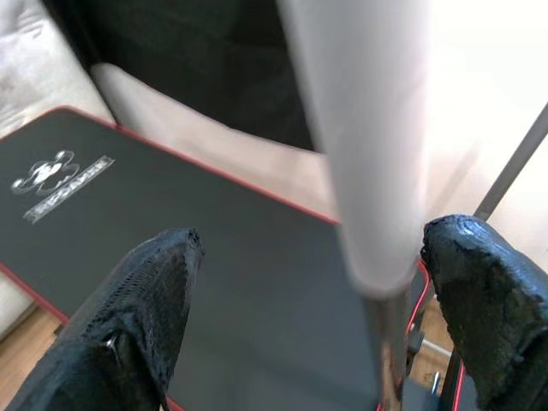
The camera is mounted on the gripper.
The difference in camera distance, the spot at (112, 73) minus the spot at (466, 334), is 79 cm.
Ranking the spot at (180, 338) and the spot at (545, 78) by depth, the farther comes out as the spot at (545, 78).
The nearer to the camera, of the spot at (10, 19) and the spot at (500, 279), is the spot at (500, 279).
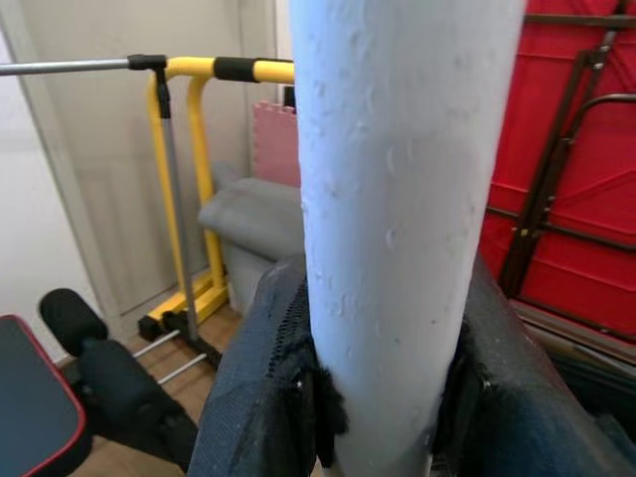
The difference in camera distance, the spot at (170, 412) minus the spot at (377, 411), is 42 cm.
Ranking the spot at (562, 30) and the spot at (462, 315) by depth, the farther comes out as the spot at (562, 30).
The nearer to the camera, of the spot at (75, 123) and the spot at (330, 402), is the spot at (330, 402).
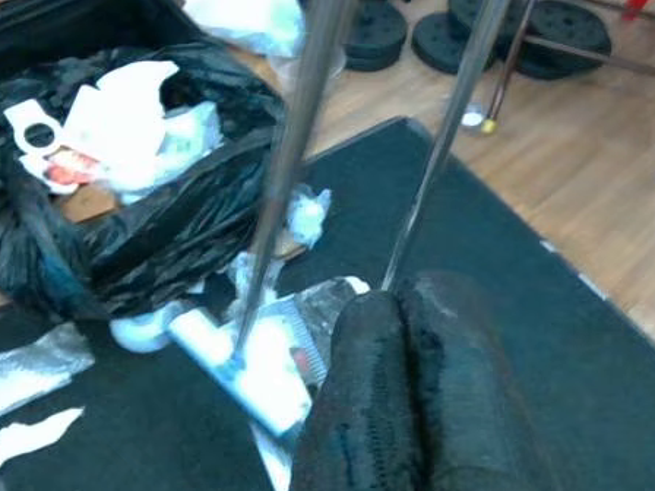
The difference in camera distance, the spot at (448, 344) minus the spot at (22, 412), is -74 cm.
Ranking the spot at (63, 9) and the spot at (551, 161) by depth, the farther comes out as the spot at (551, 161).
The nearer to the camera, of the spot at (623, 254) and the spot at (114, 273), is the spot at (114, 273).
